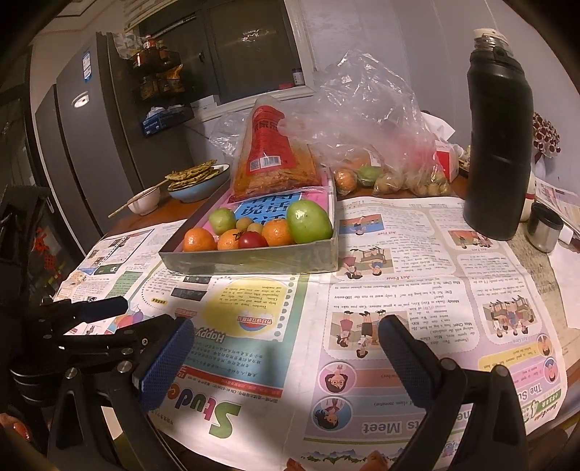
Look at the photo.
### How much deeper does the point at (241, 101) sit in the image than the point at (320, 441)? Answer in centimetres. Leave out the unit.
104.5

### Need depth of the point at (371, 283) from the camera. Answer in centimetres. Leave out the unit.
20.6

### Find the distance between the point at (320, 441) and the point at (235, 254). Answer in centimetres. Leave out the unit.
19.1

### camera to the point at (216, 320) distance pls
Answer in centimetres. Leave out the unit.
20.8

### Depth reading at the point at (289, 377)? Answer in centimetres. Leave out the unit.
14.9

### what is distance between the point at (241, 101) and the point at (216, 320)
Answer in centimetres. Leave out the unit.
141.5

